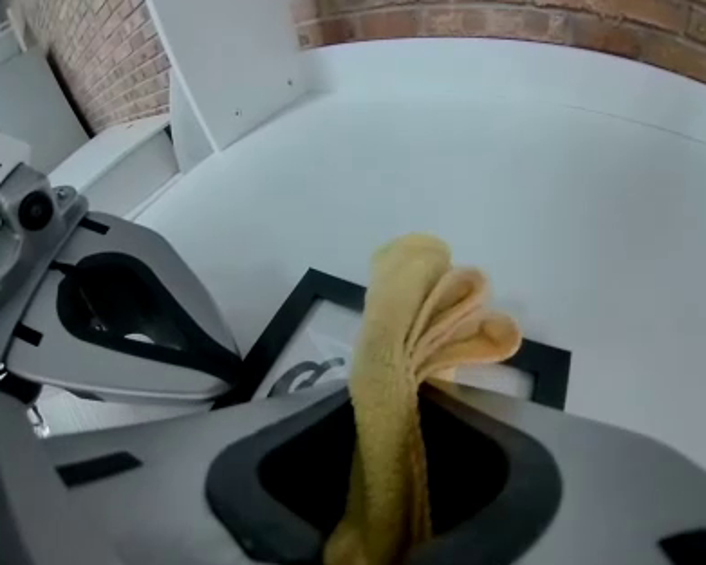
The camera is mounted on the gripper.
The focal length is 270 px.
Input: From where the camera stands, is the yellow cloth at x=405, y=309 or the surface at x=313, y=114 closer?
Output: the yellow cloth at x=405, y=309
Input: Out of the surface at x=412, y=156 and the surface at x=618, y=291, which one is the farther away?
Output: the surface at x=412, y=156
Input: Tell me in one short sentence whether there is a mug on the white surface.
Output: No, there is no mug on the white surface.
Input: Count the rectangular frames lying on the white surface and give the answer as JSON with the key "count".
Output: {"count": 1}
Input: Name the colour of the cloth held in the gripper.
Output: Yellow
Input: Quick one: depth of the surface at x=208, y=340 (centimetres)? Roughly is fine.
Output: about 12 centimeters
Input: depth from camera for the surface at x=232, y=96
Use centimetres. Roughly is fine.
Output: about 33 centimeters
